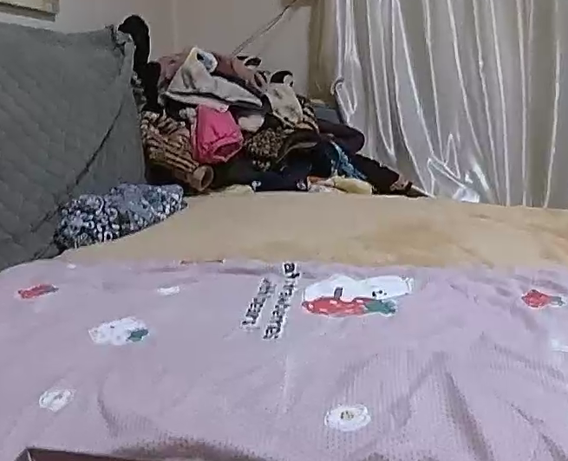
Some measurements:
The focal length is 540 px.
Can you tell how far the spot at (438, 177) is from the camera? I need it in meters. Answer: 2.298 meters
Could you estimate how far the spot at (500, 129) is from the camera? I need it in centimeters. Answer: 232.4 centimeters
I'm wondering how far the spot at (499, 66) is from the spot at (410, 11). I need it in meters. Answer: 0.474 meters
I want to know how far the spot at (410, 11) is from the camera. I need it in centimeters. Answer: 230.7 centimeters
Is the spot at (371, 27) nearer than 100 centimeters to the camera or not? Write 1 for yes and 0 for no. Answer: 0
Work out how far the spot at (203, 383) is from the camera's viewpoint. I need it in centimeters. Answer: 47.3 centimeters
